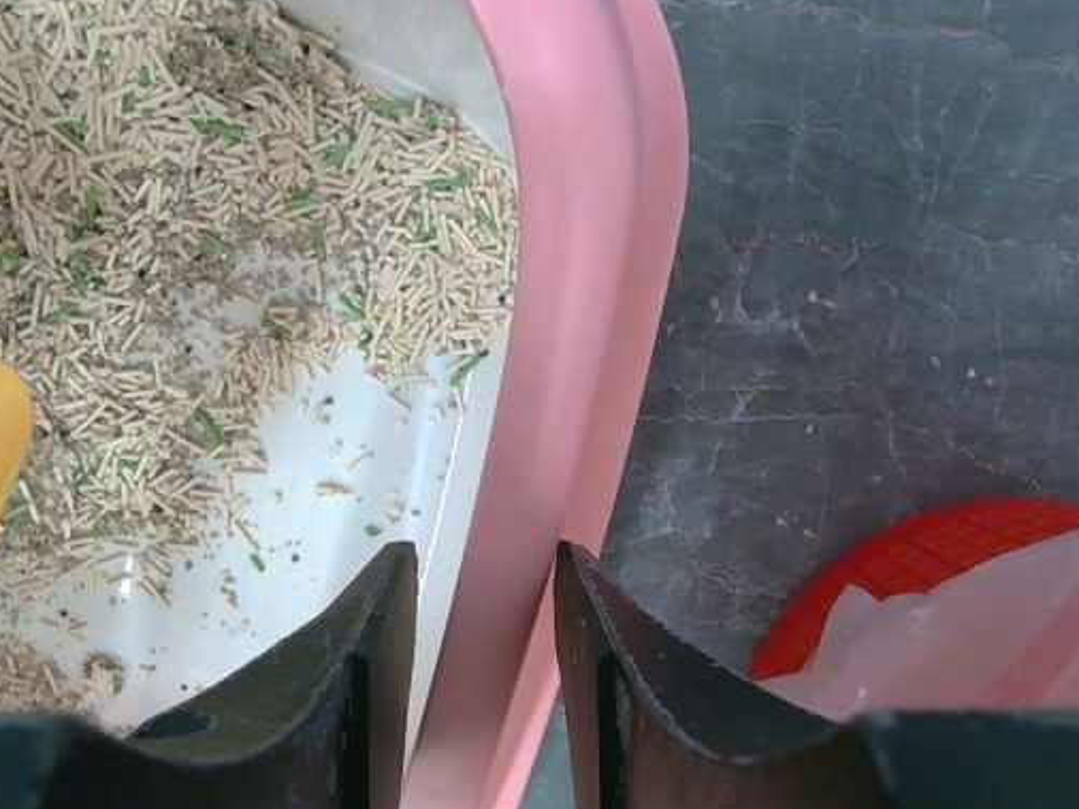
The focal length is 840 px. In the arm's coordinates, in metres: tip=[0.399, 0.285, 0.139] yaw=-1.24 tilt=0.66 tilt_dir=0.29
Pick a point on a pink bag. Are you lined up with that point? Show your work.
Pink bag: at (1067, 620)
Spot straight below the gripper: (480, 562)
Offset right in the picture ≈ 0.102 m
Offset up in the picture ≈ -0.010 m
Picture right, in the arm's axes = (cos(yaw), sin(yaw)) = (cos(-1.24), sin(-1.24)) = (0.325, -0.946)
Picture up, in the arm's axes = (-sin(yaw), cos(yaw)) = (0.946, 0.325)
Move = offset right × picture right + offset up × picture up = 0.102 × (0.325, -0.946) + (-0.010) × (0.946, 0.325) = (0.024, -0.100) m
New position = tip + move = (0.399, 0.285) + (0.024, -0.100) = (0.423, 0.185) m
Distance to move = √(0.024² + (-0.100)²) = 0.103 m
Lined up (within 0.02 m)? 0.103 ≥ 0.02, so no
